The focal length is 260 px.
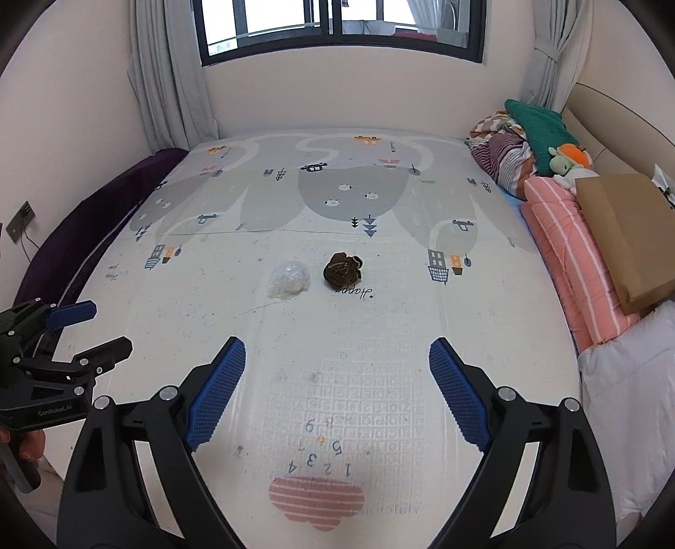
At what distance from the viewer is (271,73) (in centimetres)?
104.8

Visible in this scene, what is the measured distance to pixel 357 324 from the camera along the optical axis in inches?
20.86

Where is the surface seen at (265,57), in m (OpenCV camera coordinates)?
(-0.373, -1.116, 0.977)

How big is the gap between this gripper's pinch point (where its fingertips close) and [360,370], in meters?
0.374

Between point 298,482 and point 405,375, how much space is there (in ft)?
0.934

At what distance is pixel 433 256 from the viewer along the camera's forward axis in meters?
0.630

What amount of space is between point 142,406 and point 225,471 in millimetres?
442

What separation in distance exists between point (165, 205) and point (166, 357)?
68.8cm

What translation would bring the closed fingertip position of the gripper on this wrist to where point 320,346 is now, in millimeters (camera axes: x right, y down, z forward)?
(-34, 113, 371)

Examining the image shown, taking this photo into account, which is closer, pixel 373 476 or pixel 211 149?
pixel 373 476

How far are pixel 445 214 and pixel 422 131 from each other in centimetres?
76.1

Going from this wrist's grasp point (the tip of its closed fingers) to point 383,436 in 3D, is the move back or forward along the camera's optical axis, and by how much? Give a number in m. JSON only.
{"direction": "forward", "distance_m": 0.256}

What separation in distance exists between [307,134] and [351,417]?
4.140ft

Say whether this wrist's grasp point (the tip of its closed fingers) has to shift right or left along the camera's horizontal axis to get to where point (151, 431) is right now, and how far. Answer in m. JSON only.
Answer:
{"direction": "left", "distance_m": 0.055}

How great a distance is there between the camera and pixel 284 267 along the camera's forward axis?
2.000 ft

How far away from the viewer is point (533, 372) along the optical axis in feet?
1.390

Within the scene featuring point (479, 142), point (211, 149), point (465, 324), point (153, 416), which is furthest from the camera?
point (211, 149)

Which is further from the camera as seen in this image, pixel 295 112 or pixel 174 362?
pixel 295 112

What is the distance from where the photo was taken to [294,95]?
3.746 feet

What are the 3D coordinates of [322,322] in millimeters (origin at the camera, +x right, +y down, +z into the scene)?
(-31, 106, 536)

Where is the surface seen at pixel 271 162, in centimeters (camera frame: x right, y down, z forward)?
(-27.5, -45.5, 100.0)

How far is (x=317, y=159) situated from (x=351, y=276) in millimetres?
660

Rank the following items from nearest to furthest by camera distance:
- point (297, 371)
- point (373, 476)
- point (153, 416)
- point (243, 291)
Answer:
1. point (153, 416)
2. point (373, 476)
3. point (297, 371)
4. point (243, 291)

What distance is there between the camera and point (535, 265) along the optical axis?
1.989ft

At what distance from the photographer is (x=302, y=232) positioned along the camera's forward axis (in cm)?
69.6

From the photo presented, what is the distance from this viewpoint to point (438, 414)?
1.317ft
